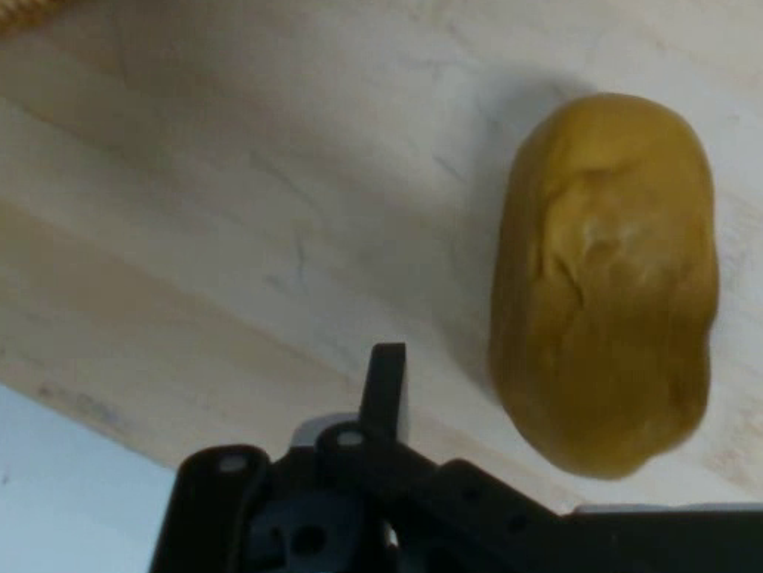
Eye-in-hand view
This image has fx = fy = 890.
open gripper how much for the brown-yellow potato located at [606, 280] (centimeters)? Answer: About 5.6 cm.
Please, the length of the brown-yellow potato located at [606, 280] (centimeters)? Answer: It measures roughly 9.0 cm.
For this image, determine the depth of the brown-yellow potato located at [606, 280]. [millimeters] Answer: It's about 202 mm away.
